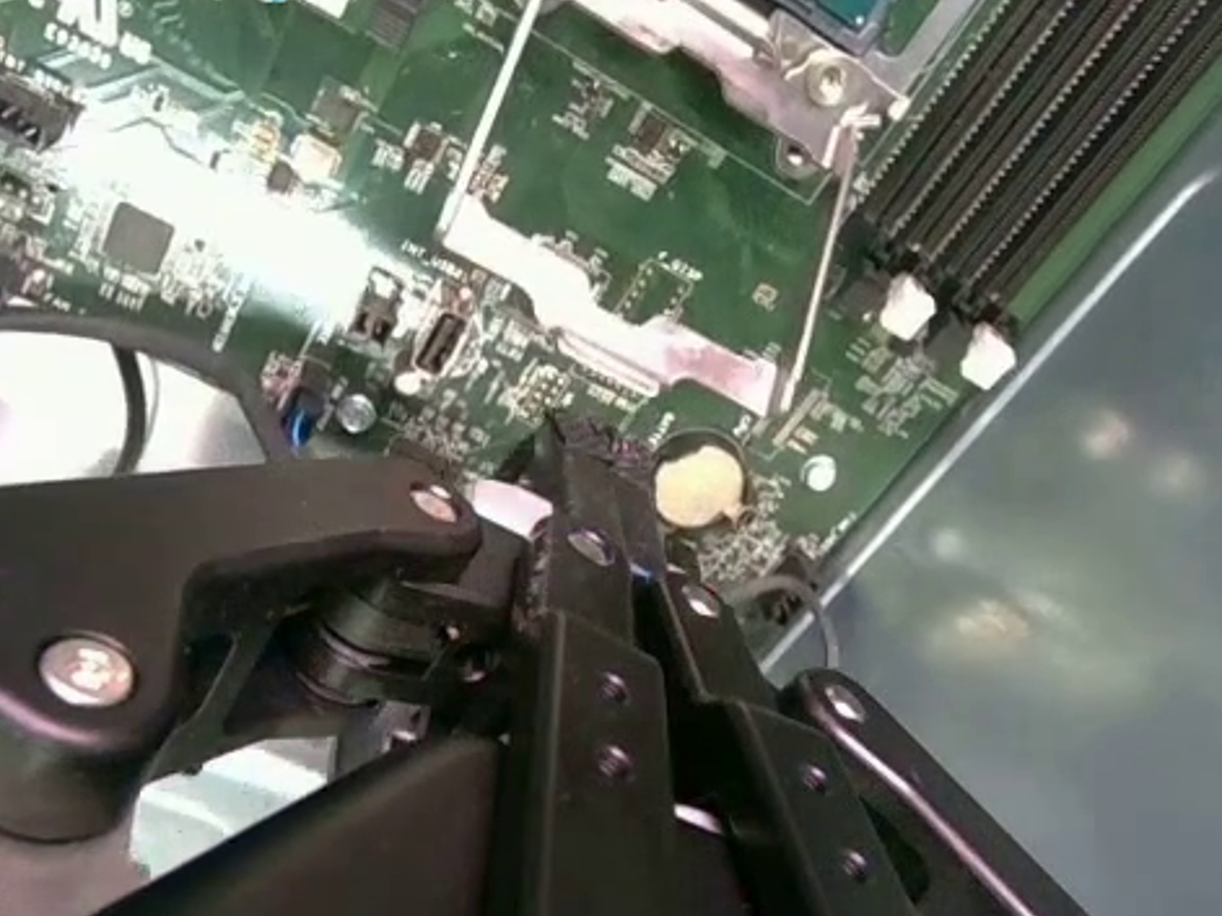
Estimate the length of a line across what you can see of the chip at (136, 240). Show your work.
Real size ≈ 1.1 cm
Edge pixels: (110, 227), (165, 255)
Size in the image = sqrt((165 - 110)^2 + (255 - 227)^2) = 62 px
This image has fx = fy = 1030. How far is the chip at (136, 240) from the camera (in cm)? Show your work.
Distance = focal length * real size / size in the image = 1030 * 1.1 / 62 = 18.3 cm
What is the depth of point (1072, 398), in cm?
19.4
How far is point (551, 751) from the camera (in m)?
0.080
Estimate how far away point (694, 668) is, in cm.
11.4
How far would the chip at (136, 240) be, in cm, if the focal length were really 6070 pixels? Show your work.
Distance = focal length * real size / size in the image = 6070 * 1.1 / 62 = 107.7 cm
